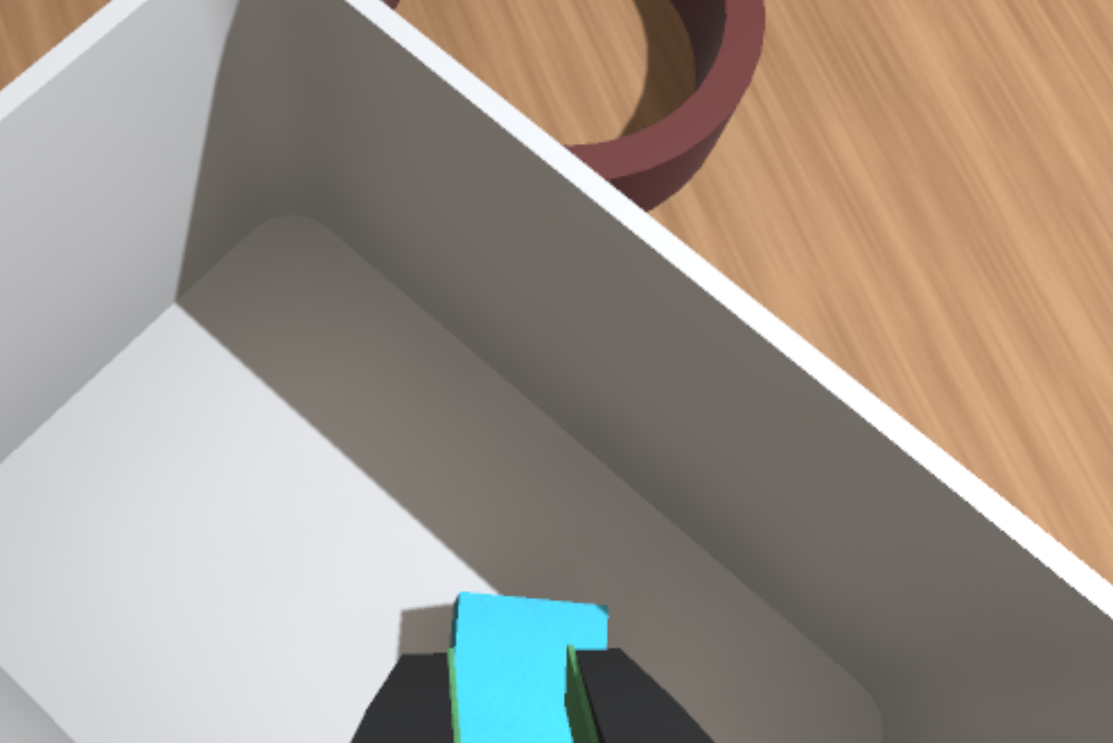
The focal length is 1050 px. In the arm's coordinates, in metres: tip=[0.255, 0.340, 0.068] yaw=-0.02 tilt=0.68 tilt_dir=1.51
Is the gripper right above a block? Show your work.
Block: pixel (518, 667)
Spot straight below the gripper: (458, 701)
Offset right in the image ≈ 0.012 m
Offset up in the image ≈ 0.006 m
Image right, in the arm's axes = (cos(yaw), sin(yaw)) = (cos(-0.02), sin(-0.02)) = (1.000, -0.020)
Image up, in the arm's axes = (-sin(yaw), cos(yaw)) = (0.020, 1.000)
Move = offset right × image right + offset up × image up = 0.012 × (1.000, -0.020) + 0.006 × (0.020, 1.000) = (0.012, 0.006) m
Target = tip + move = (0.255, 0.340) + (0.012, 0.006) = (0.267, 0.346) m
Distance to move = √(0.012² + 0.006²) = 0.013 m
Lined up (within 0.02 m)? 0.013 < 0.02, so yes
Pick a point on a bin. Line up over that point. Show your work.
Bin: pixel (290, 466)
Spot straight below the gripper: (458, 701)
Offset right in the image ≈ -0.032 m
Offset up in the image ≈ 0.049 m
Image right, in the arm's axes = (cos(yaw), sin(yaw)) = (cos(-0.02), sin(-0.02)) = (1.000, -0.020)
Image up, in the arm's axes = (-sin(yaw), cos(yaw)) = (0.020, 1.000)
Move = offset right × image right + offset up × image up = -0.032 × (1.000, -0.020) + 0.049 × (0.020, 1.000) = (-0.031, 0.050) m
Target = tip + move = (0.255, 0.340) + (-0.031, 0.050) = (0.224, 0.390) m
Distance to move = √((-0.031)² + 0.050²) = 0.059 m
Lined up before moving (within 0.02 m)? 0.059 ≥ 0.02, so no
